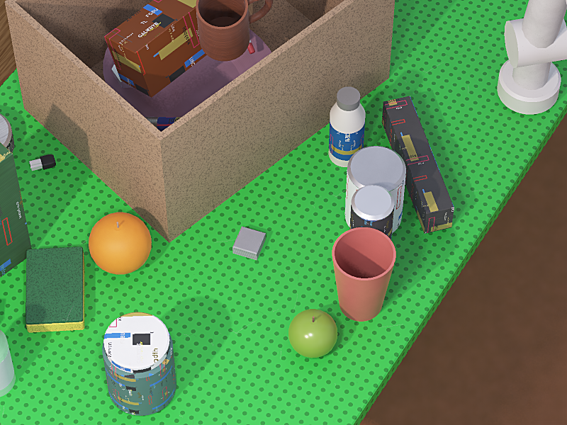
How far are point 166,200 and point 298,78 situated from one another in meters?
0.231

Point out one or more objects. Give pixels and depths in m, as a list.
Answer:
- cup (362,262): 2.338 m
- plug (43,162): 2.473 m

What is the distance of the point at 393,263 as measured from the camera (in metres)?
2.260

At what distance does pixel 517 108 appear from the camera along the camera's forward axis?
8.286 feet

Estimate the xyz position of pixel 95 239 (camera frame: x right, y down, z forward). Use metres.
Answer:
(-0.236, 0.033, 2.343)

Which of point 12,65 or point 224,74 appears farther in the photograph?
point 12,65

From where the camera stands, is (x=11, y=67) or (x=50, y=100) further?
(x=11, y=67)

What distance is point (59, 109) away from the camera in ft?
7.985

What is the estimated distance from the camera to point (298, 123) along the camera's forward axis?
2.462m

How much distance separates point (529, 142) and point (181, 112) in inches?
18.42

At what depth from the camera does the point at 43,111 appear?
2.486m

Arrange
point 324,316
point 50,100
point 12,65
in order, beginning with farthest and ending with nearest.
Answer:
point 12,65, point 50,100, point 324,316

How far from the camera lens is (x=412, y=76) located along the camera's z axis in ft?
8.435

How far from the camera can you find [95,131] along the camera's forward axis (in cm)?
238.2

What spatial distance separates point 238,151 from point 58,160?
261 mm

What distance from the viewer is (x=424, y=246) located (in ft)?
7.910

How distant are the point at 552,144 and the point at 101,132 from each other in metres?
1.308

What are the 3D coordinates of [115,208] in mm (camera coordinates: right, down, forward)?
(-219, -5, 2445)
